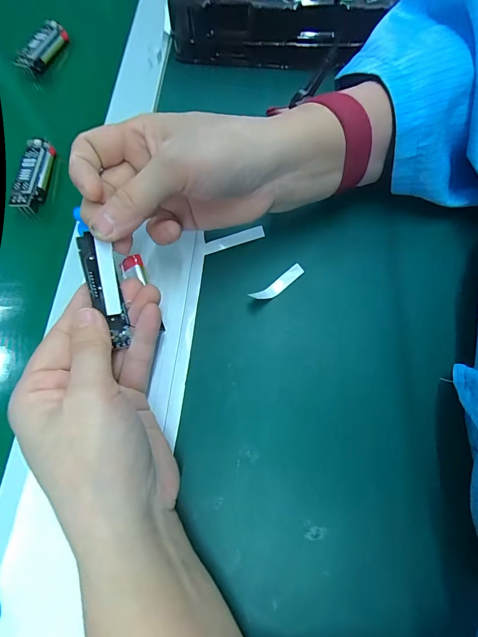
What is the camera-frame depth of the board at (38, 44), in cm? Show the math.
Opposite edges: (61, 25), (24, 70)
Physical size parallel to the image plane ≈ 5.5 cm
Size in the image = √((61 − 24)² + (70 − 25)²) = 58 px
Focal length ≈ 330 px
Depth = focal length × physical size / size in the image = 330 × 5.5 / 58 = 31.3 cm
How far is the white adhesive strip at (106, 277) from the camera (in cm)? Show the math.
Opposite edges: (102, 241), (114, 315)
Physical size parallel to the image plane ≈ 4.1 cm
Size in the image = √((114 − 102)² + (315 − 241)²) = 75 px
Depth = focal length × physical size / size in the image = 330 × 4.1 / 75 = 18.0 cm
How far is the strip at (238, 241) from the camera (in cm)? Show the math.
Opposite edges: (203, 250), (263, 230)
Physical size parallel to the image plane ≈ 4.6 cm
Size in the image = √((263 − 203)² + (250 − 230)²) = 63 px
Depth = focal length × physical size / size in the image = 330 × 4.6 / 63 = 24.1 cm
